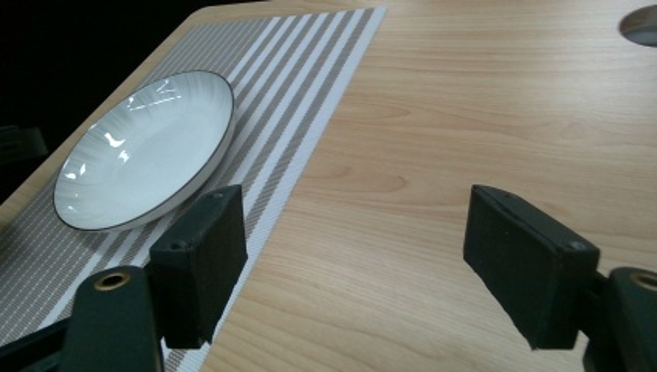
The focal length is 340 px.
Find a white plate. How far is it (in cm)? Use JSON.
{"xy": [146, 154], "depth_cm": 33.2}
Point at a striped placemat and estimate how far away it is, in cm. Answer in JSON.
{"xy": [285, 58], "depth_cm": 35.7}
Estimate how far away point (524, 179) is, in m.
0.198
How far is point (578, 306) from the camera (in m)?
0.067
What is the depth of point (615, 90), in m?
0.214
